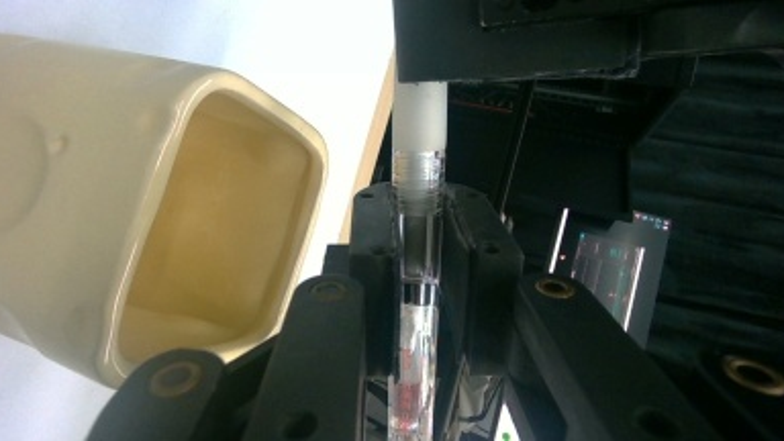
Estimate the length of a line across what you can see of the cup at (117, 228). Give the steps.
Physical size ≈ 7.7 cm
Endpoints: (95, 378), (143, 55)
Size in the image = √((143 − 95)² + (378 − 55)²) = 327 px
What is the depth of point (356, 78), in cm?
41.8
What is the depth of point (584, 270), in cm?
181.3
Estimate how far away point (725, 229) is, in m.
2.562
